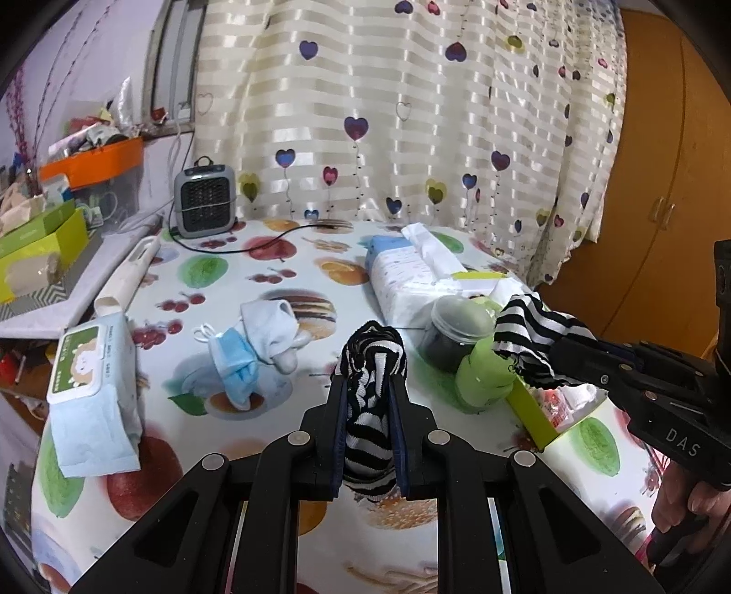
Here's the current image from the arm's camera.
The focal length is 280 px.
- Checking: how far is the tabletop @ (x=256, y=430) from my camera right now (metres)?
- The depth is 0.21 metres.
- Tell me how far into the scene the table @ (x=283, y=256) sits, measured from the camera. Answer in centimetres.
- Somewhere near 44 centimetres.
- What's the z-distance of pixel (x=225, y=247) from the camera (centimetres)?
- Looks like 45 centimetres.
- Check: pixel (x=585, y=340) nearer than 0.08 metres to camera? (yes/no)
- No.
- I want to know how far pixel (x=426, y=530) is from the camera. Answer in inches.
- Estimated at 6 inches.
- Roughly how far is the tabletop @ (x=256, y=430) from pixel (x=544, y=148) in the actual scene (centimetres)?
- 106 centimetres
